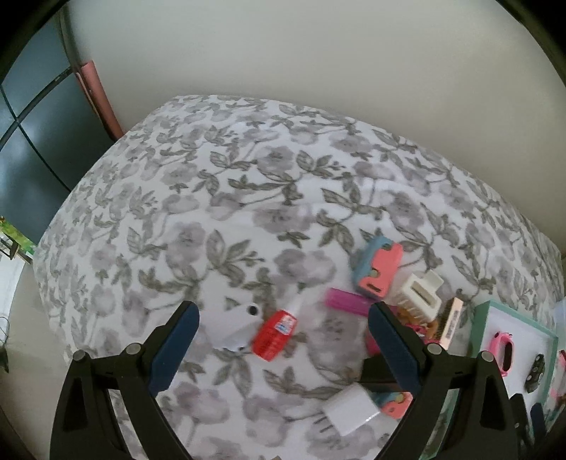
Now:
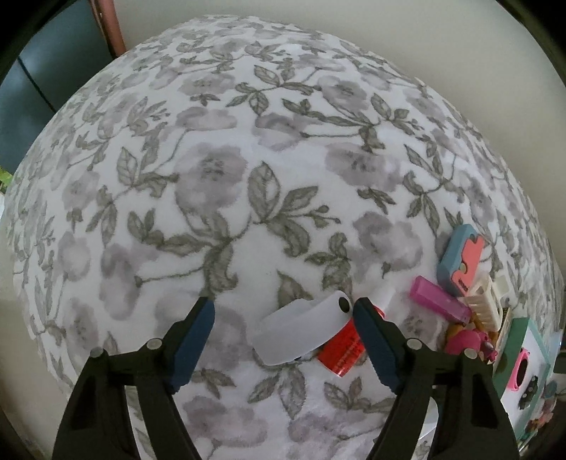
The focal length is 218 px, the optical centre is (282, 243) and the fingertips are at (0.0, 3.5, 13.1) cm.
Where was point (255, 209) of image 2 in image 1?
[211, 260]
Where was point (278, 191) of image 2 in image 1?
[223, 247]
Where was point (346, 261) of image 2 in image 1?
[269, 285]
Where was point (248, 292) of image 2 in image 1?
[209, 311]
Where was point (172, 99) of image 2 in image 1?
[158, 189]
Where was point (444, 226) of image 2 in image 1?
[359, 244]
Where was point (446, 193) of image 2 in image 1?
[361, 216]
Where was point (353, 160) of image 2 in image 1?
[272, 215]
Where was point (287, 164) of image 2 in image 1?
[229, 228]
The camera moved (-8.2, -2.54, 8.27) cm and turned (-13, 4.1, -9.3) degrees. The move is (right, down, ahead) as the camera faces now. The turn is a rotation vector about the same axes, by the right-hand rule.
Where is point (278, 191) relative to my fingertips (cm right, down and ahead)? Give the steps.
Same point in image 1: (223, 247)
Lens distortion: small
Without the rotation = (223, 247) rotated by (13, -4.1, 9.3) degrees = (208, 185)
Shift in x = 208 - 278 = -70 px
Pixels from centre = 208 - 282 = -74 px
Depth = (focal length * move right - pixels from centre * move ahead) / shift = (218 * (-8.2) - (-74) * 8.27) / (-70) = (-1787.6 - (-611.98)) / (-70) = -1175.62 / (-70) = 16.8 cm
Right of the camera = (x - centre x) * depth / focal length = (278 - 282) * 16.8 / 218 = -0.3 cm
Down from the camera = (y - centre y) * depth / focal length = (191 - 243) * 16.8 / 218 = -4.0 cm
From the fingertips = (right, down, depth) - fingertips = (-0.3, -4.0, 16.8) - (0.0, 3.5, 13.1) = (-0.3, -7.5, 3.7) cm
Is that point where the fingertips would close? no
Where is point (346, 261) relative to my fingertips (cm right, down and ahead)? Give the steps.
Same point in image 1: (269, 285)
Lens distortion: small
Without the rotation = (269, 285) rotated by (13, -4.1, 9.3) degrees = (251, 231)
Shift in x = 251 - 346 = -95 px
Pixels from centre = 251 - 282 = -31 px
Depth = (focal length * move right - pixels from centre * move ahead) / shift = (218 * (-8.2) - (-31) * 8.27) / (-95) = (-1787.6 - (-256.37)) / (-95) = -1531.23 / (-95) = 16.1 cm
Right of the camera ≈ 4.9 cm
Down from the camera ≈ 1.4 cm
From the fingertips = (right, down, depth) - fingertips = (4.9, 1.4, 16.1) - (0.0, 3.5, 13.1) = (4.9, -2.1, 3.0) cm
Is that point where the fingertips would close? no
